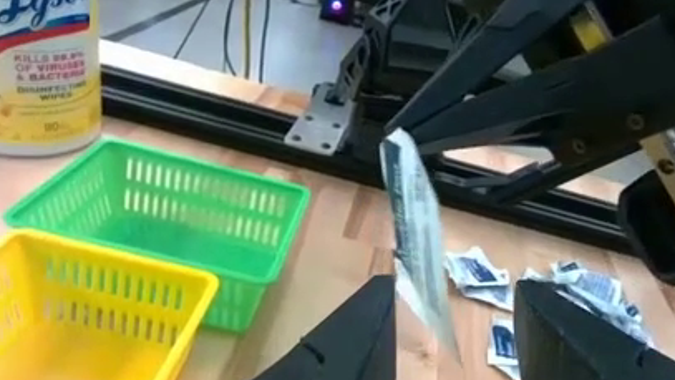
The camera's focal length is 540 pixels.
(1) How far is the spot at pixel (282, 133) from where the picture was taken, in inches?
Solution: 21.8
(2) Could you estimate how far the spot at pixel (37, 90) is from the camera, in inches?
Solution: 17.5
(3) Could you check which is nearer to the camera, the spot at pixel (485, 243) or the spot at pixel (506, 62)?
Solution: spot at pixel (506, 62)
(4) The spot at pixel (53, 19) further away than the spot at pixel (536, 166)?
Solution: no
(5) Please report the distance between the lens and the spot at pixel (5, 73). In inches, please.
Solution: 17.0
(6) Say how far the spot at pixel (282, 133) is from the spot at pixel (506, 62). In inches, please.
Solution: 16.8
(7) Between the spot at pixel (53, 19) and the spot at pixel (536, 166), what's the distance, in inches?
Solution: 16.4
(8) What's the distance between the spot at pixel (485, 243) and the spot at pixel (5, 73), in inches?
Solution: 15.9
